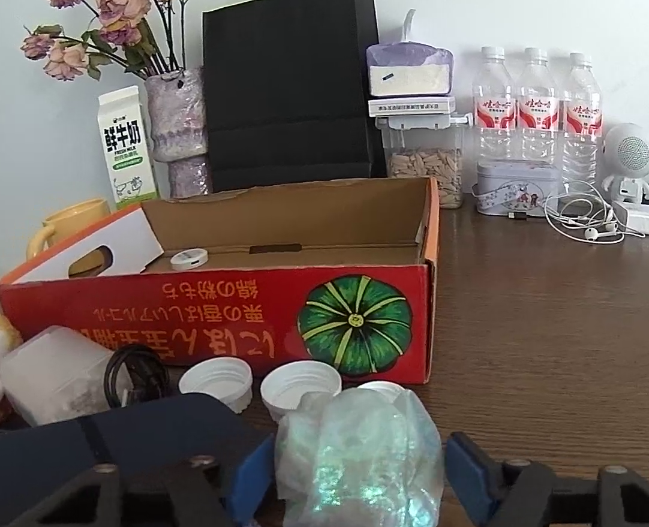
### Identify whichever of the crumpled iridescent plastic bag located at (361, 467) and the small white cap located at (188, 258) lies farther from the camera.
the small white cap

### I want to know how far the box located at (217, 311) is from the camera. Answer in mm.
approximately 238 mm

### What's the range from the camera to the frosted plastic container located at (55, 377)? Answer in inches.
approximately 8.3 in

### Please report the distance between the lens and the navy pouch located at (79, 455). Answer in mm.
approximately 139 mm

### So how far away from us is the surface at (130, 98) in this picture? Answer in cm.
approximately 64.6 cm

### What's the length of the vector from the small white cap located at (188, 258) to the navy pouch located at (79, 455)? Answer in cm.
approximately 32.5 cm

